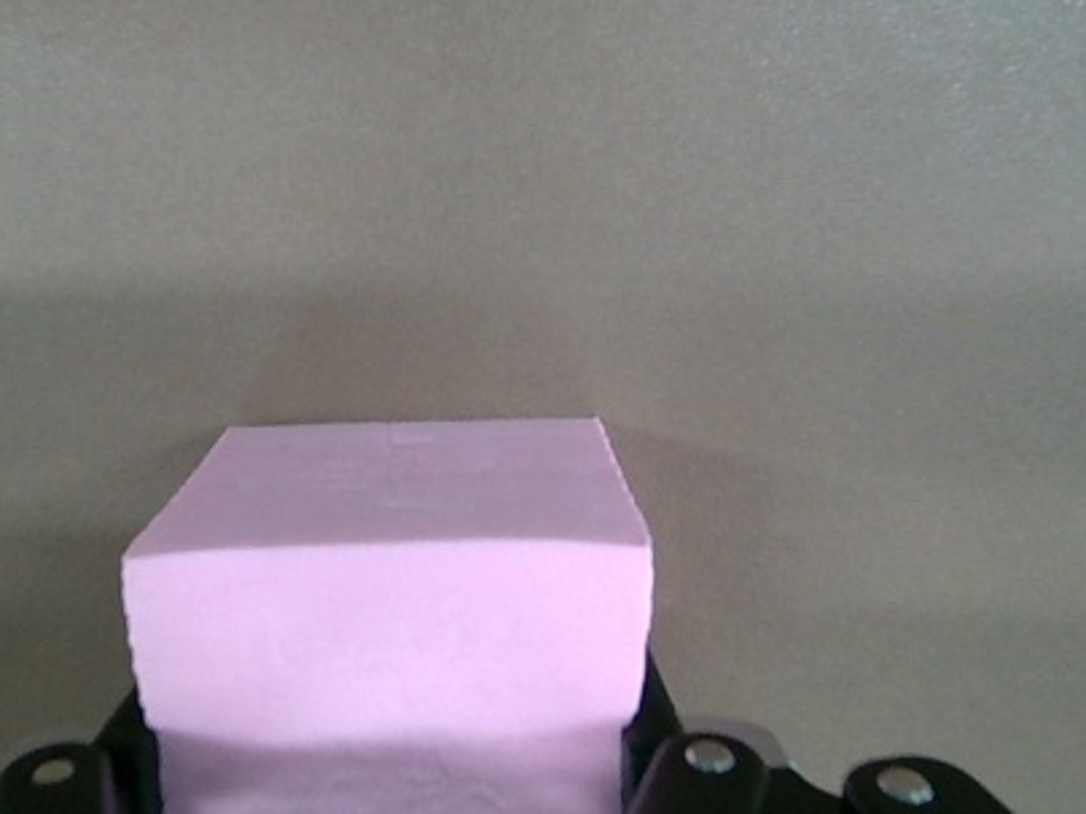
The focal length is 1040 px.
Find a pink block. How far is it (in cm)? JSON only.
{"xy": [391, 619], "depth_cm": 11.4}
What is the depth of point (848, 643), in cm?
18.0
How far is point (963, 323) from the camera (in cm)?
17.4
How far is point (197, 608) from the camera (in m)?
0.114
